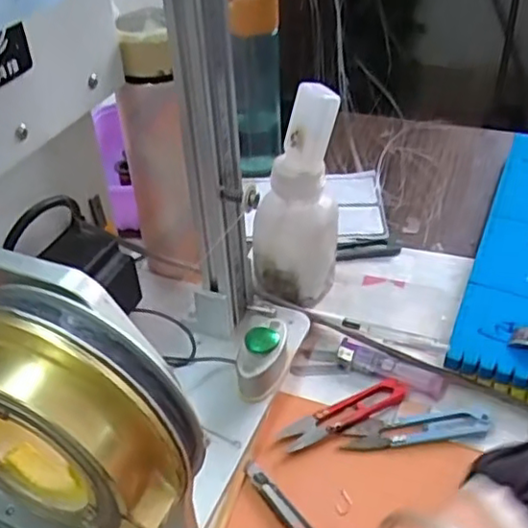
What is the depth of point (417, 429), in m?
0.426
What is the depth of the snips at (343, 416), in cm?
44.3
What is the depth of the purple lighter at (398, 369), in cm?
46.7
